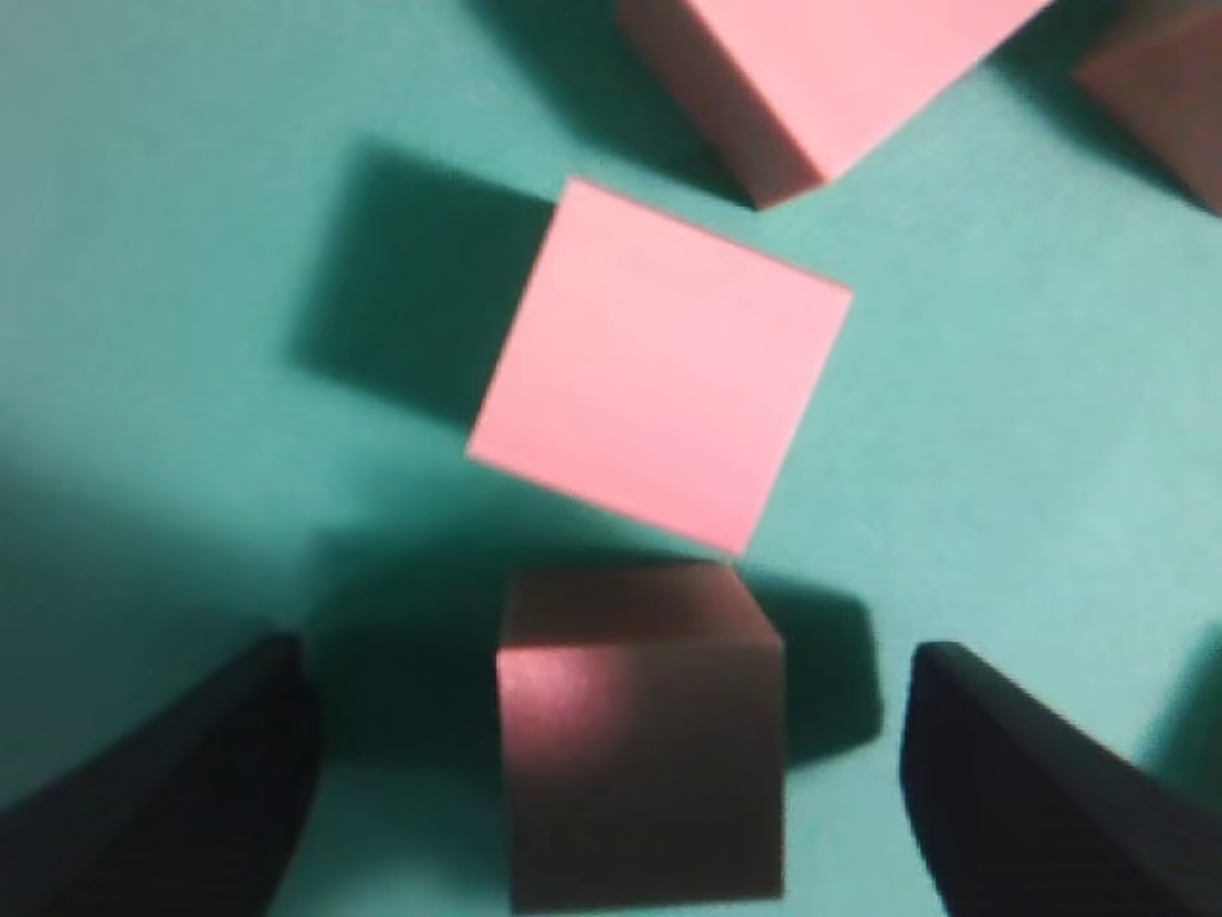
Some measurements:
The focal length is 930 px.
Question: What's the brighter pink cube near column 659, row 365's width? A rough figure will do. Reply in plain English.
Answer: Edge to edge, the brighter pink cube near column 659, row 365 spans 30 mm.

